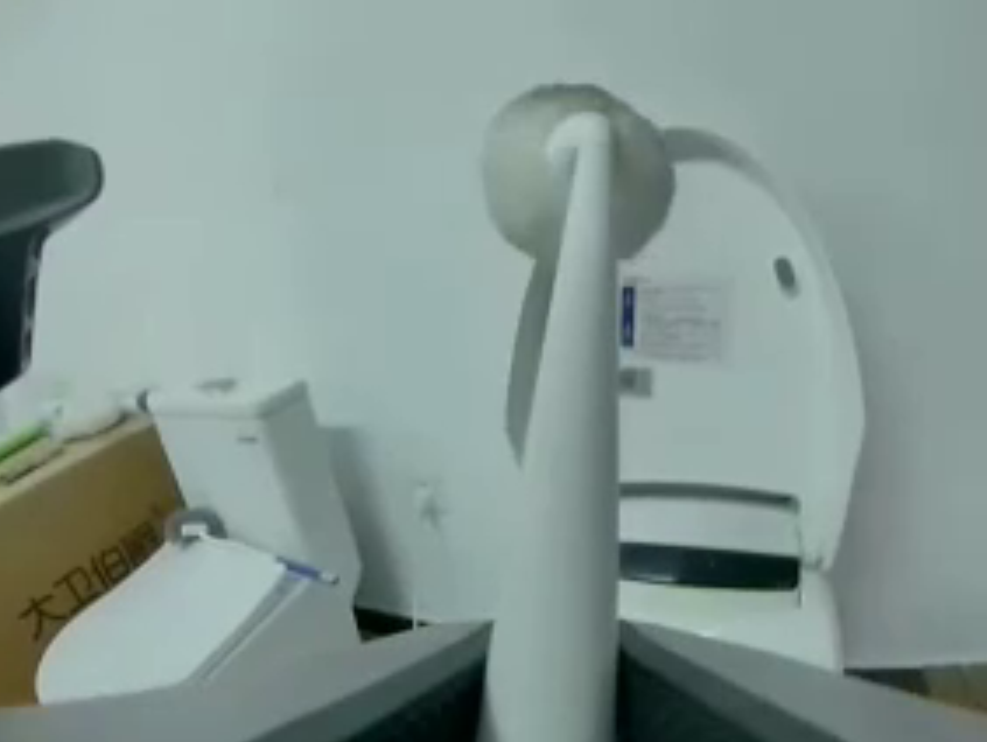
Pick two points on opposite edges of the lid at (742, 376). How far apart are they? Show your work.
True span ~ 43.8 cm
Opposite edges: (742, 152), (742, 502)
Span in pixels = 502 - 152 = 350 px
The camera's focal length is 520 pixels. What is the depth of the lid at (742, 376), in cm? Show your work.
Depth = focal length * true span / span in pixels = 520 * 43.8 / 350 = 65.1 cm
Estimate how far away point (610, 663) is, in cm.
9.5
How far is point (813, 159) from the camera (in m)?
0.597
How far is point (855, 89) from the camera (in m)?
0.555
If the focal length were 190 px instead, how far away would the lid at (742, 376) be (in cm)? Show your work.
Depth = focal length * true span / span in pixels = 190 * 43.8 / 350 = 23.8 cm
